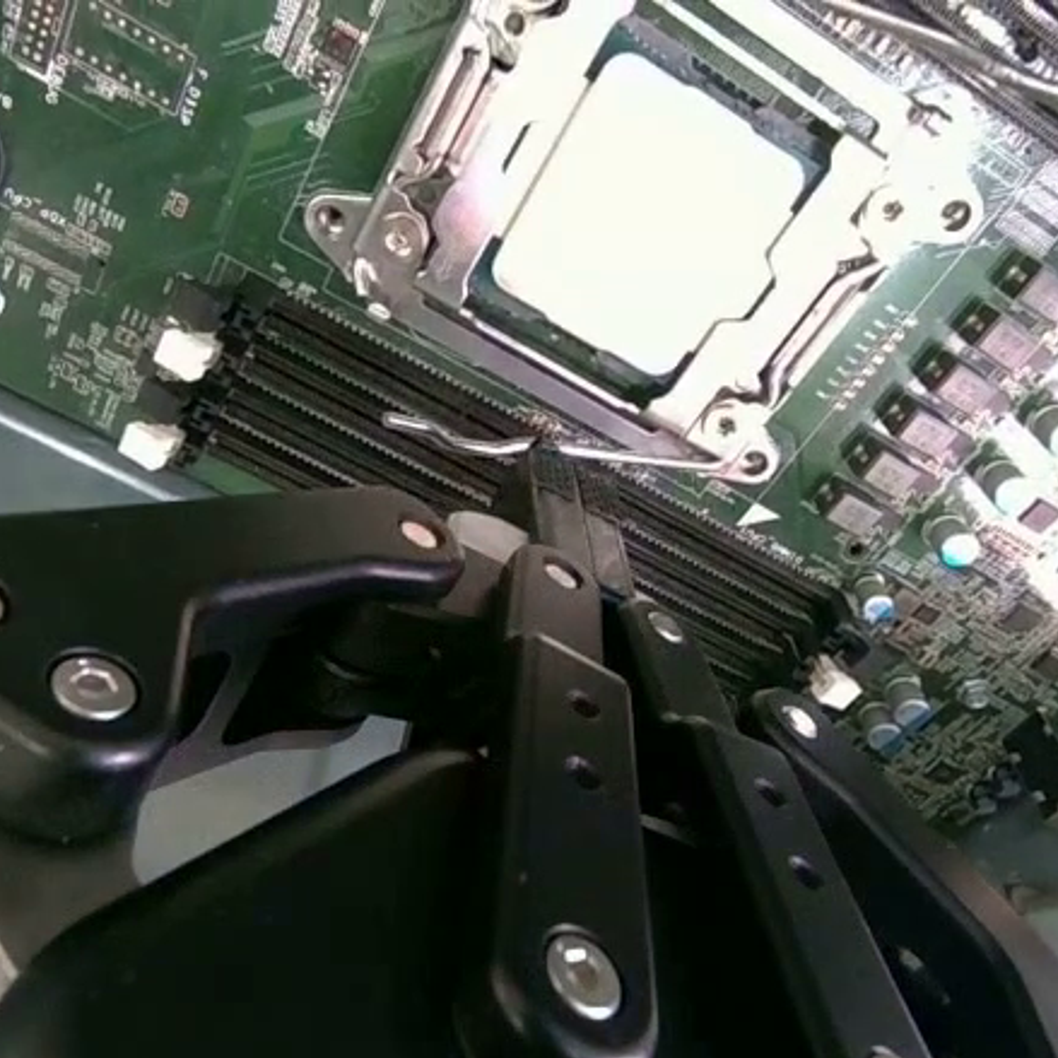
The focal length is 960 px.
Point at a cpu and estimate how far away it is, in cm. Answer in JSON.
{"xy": [663, 206], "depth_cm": 15.9}
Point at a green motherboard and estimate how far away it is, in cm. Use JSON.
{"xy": [126, 145], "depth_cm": 16.5}
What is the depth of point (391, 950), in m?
0.066
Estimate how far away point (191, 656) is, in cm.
8.4
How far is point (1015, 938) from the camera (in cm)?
9.3
